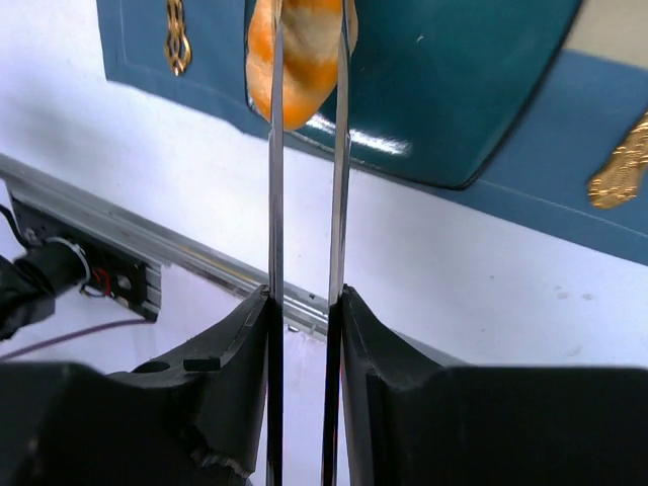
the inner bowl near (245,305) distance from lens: Not visible
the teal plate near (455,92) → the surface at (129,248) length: 39.4 cm
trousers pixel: No trousers in this image
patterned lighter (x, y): No patterned lighter visible
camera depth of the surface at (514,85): 22.2 cm
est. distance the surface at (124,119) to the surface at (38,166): 16.9 cm
